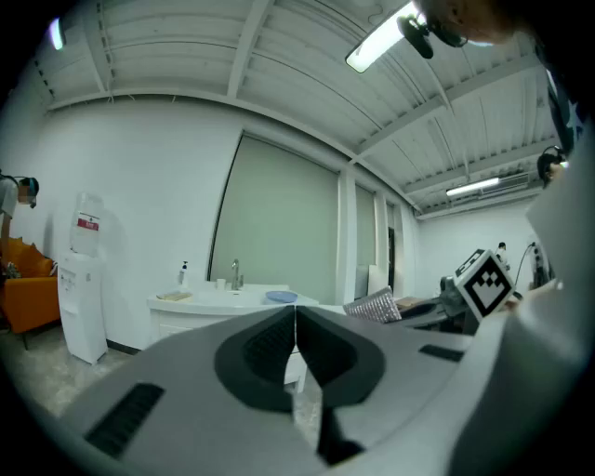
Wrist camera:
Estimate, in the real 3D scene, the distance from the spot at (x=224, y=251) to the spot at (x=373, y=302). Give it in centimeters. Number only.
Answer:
131.7
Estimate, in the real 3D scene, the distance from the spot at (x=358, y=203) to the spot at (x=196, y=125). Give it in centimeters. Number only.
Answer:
255.9
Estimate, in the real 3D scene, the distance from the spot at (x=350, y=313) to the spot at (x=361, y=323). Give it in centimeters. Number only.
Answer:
16.6
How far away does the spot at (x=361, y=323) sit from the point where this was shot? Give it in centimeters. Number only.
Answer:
6.8
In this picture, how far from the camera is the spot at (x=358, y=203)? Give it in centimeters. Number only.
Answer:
232.9
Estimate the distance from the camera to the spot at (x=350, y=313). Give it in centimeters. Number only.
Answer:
20.5
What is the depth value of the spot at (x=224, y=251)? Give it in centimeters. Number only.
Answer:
124.0
